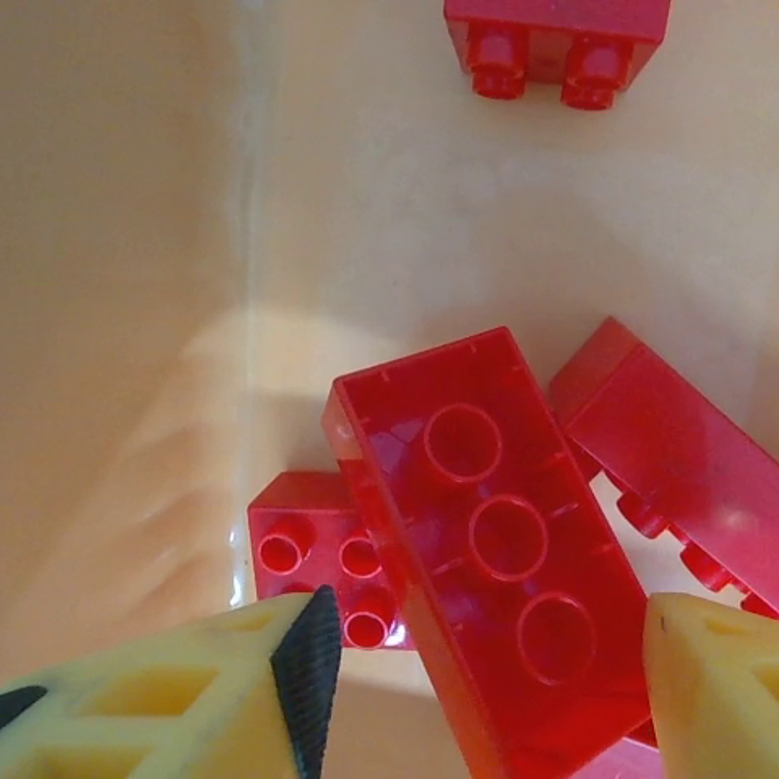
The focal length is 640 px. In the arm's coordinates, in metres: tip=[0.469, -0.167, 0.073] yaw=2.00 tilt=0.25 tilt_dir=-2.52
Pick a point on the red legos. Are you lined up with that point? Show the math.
Red legos: at (502, 554)
Where the gripper would land: (486, 621)
Offset right in the picture ~ 0.002 m
Offset up in the picture ~ 0.008 m
Picture right, in the arm's axes = (cos(yaw), sin(yaw)) = (cos(2.00), sin(2.00)) = (-0.416, 0.909)
Picture up, in the arm's axes = (-sin(yaw), cos(yaw)) = (-0.909, -0.416)
Move = offset right * picture right + offset up * picture up = 0.002 * (-0.416, 0.909) + 0.008 * (-0.909, -0.416) = (-0.008, -0.002) m
Target = tip + move = (0.469, -0.167) + (-0.008, -0.002) = (0.461, -0.169) m
Distance to move = sqrt((-0.008)**2 + (-0.002)**2) = 0.008 m
Lined up (within 0.02 m)? 0.008 < 0.02, so yes
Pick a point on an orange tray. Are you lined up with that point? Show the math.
Orange tray: at (98, 244)
Where the gripper would land: (486, 621)
Offset right in the picture ~ -0.061 m
Offset up in the picture ~ 0.057 m
Picture right, in the arm's axes = (cos(yaw), sin(yaw)) = (cos(2.00), sin(2.00)) = (-0.416, 0.909)
Picture up, in the arm's axes = (-sin(yaw), cos(yaw)) = (-0.909, -0.416)
Move = offset right * picture right + offset up * picture up = -0.061 * (-0.416, 0.909) + 0.057 * (-0.909, -0.416) = (-0.026, -0.079) m
Target = tip + move = (0.469, -0.167) + (-0.026, -0.079) = (0.443, -0.246) m
Distance to move = sqrt((-0.026)**2 + (-0.079)**2) = 0.083 m
Lined up (within 0.02 m)? 0.083 >= 0.02, so no
